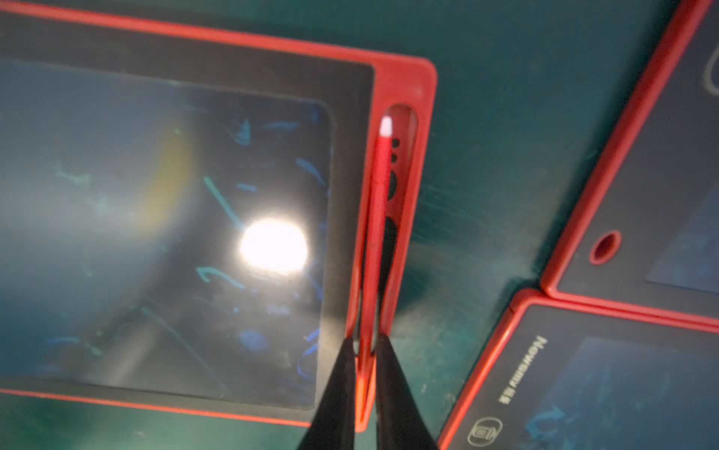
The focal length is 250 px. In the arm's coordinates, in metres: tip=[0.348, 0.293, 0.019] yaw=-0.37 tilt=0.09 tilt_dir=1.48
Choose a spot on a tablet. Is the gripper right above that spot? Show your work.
Tablet: at (421, 127)
Spot straight below the gripper: (372, 358)
Error right in the image ≈ 0.012 m
Error up in the image ≈ 0.078 m
Image right, in the arm's axes = (cos(yaw), sin(yaw)) = (cos(-0.37), sin(-0.37)) = (0.932, -0.362)
Image up, in the arm's axes = (-sin(yaw), cos(yaw)) = (0.362, 0.932)
Move = error right × image right + error up × image up = 0.012 × (0.932, -0.362) + 0.078 × (0.362, 0.932) = (0.039, 0.068) m
Goal = tip + move = (0.348, 0.293) + (0.039, 0.068) = (0.387, 0.361) m
Length of the move = √(0.039² + 0.068²) = 0.078 m
Lined up (within 0.02 m)? 0.078 ≥ 0.02, so no
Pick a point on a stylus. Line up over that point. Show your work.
Stylus: at (375, 241)
Spot straight below the gripper: (372, 358)
Error right in the image ≈ 0.000 m
Error up in the image ≈ 0.046 m
Image right, in the arm's axes = (cos(yaw), sin(yaw)) = (cos(-0.37), sin(-0.37)) = (0.932, -0.362)
Image up, in the arm's axes = (-sin(yaw), cos(yaw)) = (0.362, 0.932)
Move = error right × image right + error up × image up = 0.000 × (0.932, -0.362) + 0.046 × (0.362, 0.932) = (0.017, 0.043) m
Goal = tip + move = (0.348, 0.293) + (0.017, 0.043) = (0.365, 0.336) m
Length of the move = √(0.017² + 0.043²) = 0.046 m
Already lined up (within 0.02 m)? 0.046 ≥ 0.02, so no
